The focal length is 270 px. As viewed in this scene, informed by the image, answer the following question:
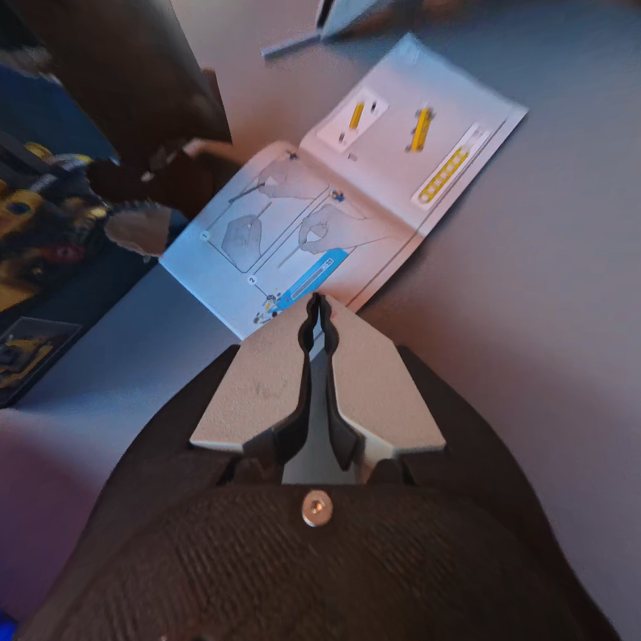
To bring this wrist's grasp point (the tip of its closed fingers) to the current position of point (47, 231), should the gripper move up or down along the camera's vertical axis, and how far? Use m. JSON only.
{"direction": "up", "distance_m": 0.018}

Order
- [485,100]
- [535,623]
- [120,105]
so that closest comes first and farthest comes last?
[535,623] → [120,105] → [485,100]

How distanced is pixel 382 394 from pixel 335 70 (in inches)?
8.92

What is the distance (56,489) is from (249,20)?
1.058 ft

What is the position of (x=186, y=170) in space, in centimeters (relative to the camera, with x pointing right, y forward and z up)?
(-8.4, 16.9, 9.4)

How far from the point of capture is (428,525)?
4.8cm

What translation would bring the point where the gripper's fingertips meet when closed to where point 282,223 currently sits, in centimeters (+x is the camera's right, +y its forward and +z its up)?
(-2.1, 0.2, 4.0)

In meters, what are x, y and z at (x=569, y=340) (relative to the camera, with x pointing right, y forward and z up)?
(0.145, 0.157, -0.011)

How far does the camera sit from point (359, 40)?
19.4 cm

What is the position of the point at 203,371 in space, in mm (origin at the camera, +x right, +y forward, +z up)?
(-37, 84, -16)

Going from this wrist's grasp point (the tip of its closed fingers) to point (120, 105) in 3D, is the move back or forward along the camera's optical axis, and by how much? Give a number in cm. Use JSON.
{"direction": "back", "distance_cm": 3.0}

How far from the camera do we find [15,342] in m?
0.120

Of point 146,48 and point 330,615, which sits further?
point 146,48

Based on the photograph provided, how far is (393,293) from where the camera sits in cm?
16.1

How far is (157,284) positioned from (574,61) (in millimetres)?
326

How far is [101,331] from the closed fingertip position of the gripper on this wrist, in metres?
0.126

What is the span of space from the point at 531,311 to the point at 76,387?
0.864ft

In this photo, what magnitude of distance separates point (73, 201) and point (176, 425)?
0.307 feet

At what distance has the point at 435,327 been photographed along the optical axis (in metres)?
0.157

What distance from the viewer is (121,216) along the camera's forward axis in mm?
109

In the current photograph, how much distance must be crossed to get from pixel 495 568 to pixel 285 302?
128mm

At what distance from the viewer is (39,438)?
0.142 metres

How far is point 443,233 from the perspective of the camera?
16.8cm

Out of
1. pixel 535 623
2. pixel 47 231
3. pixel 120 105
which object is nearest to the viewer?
pixel 535 623

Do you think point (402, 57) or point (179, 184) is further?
point (402, 57)

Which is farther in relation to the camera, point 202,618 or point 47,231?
point 47,231

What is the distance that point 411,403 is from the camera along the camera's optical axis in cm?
7.4
